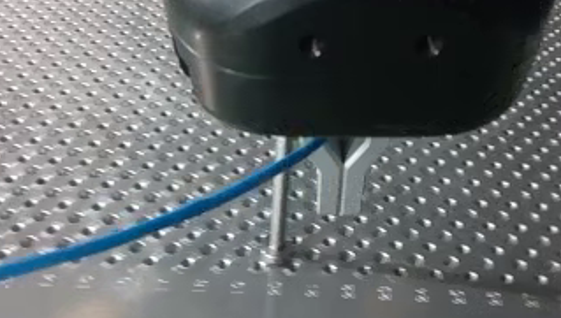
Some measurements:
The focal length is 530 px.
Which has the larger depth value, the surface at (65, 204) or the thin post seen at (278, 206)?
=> It would be the surface at (65, 204).
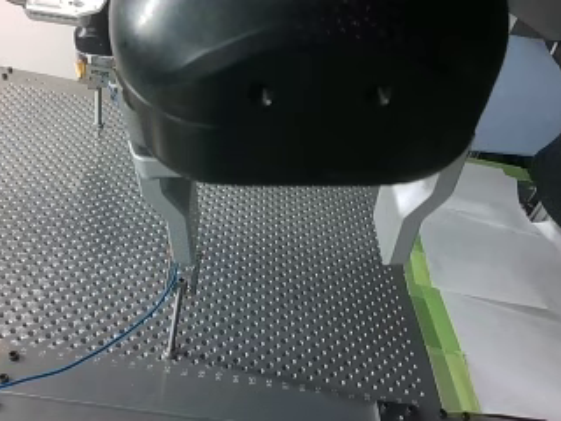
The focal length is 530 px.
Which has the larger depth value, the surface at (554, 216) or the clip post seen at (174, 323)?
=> It would be the surface at (554, 216).
